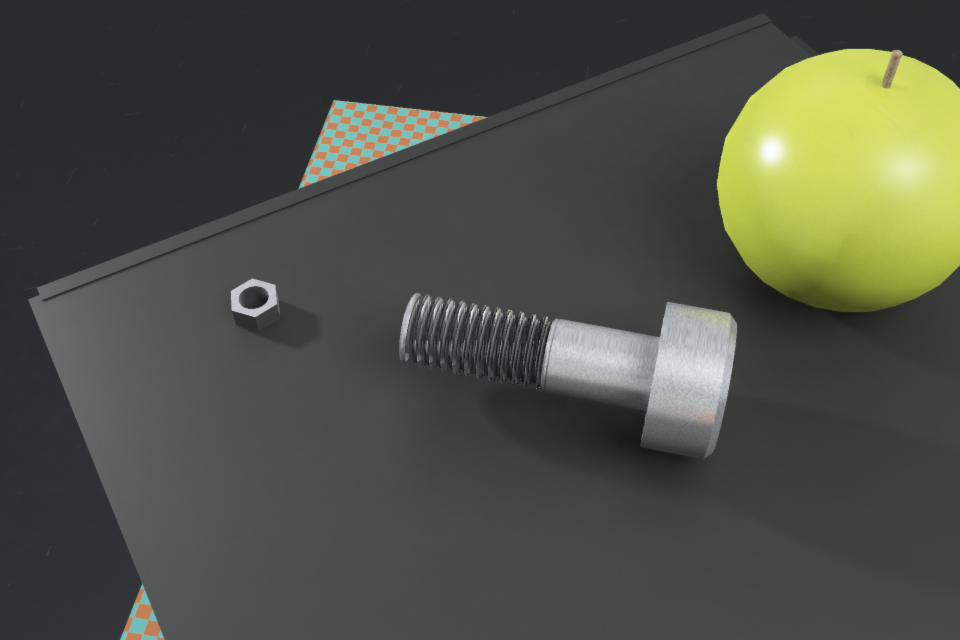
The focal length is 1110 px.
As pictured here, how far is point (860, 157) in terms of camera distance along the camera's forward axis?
0.274 meters

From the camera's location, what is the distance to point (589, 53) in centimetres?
189.2

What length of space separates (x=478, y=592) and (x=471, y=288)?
9.7 centimetres

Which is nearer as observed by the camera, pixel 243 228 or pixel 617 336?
pixel 617 336

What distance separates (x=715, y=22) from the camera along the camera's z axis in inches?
76.59

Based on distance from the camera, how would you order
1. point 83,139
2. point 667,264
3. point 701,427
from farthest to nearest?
point 83,139, point 667,264, point 701,427

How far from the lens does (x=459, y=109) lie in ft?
5.914

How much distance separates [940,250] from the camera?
282 mm

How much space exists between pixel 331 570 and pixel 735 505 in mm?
103

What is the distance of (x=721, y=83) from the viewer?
388mm

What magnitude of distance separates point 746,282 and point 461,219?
3.52 inches

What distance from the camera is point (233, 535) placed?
0.278 metres

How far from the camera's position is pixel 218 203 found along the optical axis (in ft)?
5.477

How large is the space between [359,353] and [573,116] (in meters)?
0.121

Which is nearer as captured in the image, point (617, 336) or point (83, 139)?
point (617, 336)

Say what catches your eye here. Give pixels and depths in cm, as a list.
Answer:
- nut (252,295): 32.4 cm

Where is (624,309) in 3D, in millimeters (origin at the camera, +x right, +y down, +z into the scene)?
(42, -3, 324)

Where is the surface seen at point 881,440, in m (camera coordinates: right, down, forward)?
(0.107, 0.032, 0.295)
